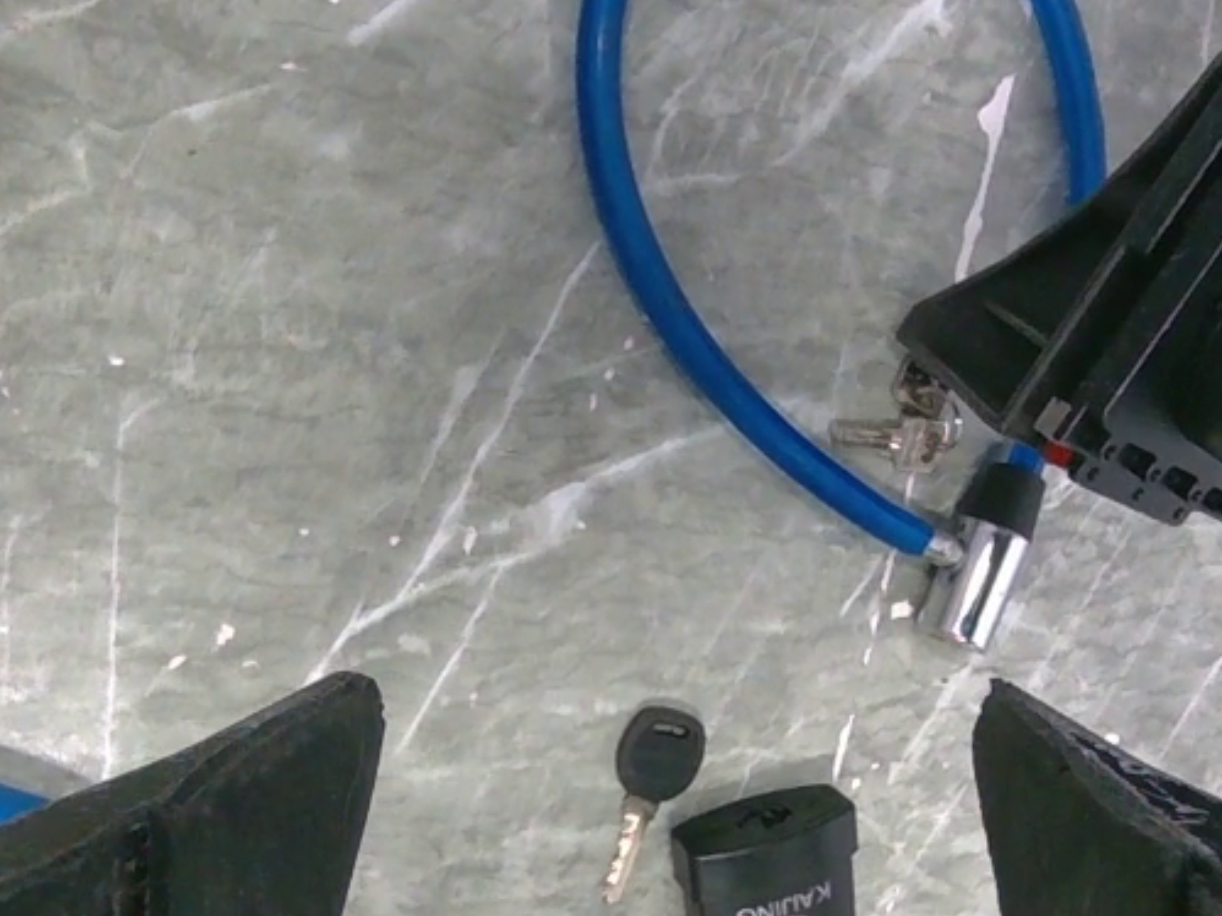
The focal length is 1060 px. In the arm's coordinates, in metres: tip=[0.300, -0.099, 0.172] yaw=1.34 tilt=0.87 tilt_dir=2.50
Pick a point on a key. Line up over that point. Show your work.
Key: at (664, 735)
Spot straight below the gripper: (452, 574)
Offset right in the image ≈ 0.061 m
Offset up in the image ≈ -0.051 m
Image right, in the arm's axes = (cos(yaw), sin(yaw)) = (cos(1.34), sin(1.34)) = (0.229, 0.973)
Image up, in the arm's axes = (-sin(yaw), cos(yaw)) = (-0.973, 0.229)
Move = offset right × image right + offset up × image up = 0.061 × (0.229, 0.973) + (-0.051) × (-0.973, 0.229) = (0.064, 0.048) m
New position = tip + move = (0.300, -0.099) + (0.064, 0.048) = (0.364, -0.051) m
Length of the move = √(0.064² + 0.048²) = 0.080 m
Lined up before moving (within 0.02 m)? 0.080 ≥ 0.02, so no
